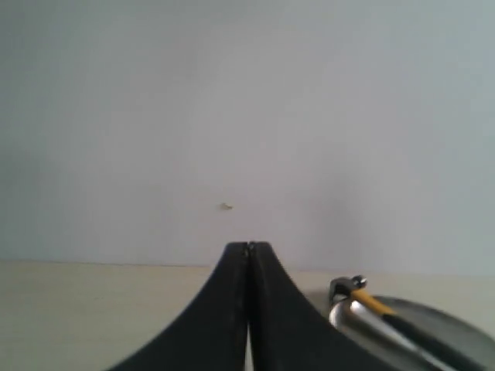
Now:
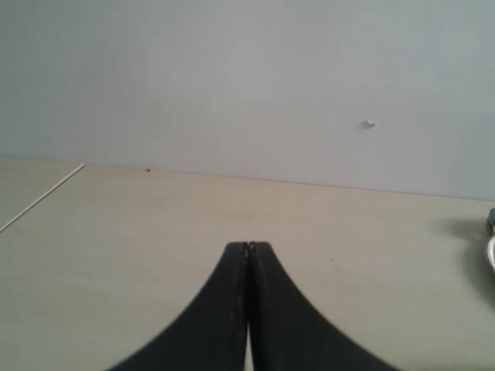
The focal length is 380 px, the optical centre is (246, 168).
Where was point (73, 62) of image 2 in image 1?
out of view
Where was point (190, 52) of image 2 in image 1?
[44, 135]
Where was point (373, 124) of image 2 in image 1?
[231, 207]
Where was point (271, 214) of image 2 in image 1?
[129, 304]
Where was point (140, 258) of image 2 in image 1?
out of view
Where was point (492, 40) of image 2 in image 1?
[318, 140]
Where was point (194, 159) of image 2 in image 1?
[43, 247]
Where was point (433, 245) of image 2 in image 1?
hidden
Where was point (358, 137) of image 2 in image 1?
[218, 219]
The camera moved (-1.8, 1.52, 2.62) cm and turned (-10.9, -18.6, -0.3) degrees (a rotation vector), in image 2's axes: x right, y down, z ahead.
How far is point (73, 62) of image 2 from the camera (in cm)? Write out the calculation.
Same point in image 1: out of view, so can't triangulate
Depth by eye ≈ 62.5 cm
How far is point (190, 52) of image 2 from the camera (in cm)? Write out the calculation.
Same point in image 1: (44, 135)
Lens distortion: small
With the camera's turn undone = (44, 135) rotated by (10.9, 18.6, 0.3) degrees = (180, 66)
Disparity in y = 66 − 52 = 14 px
Pixels from centre = 66 − 168 = -102 px
Depth = (focal length × move down − pixels from centre × move ahead) ÷ disparity = (380 × 1.52 − (-102) × 2.62) ÷ 14 = (577.6 − (-267.24)) ÷ 14 = 844.84 ÷ 14 = 60.3 cm
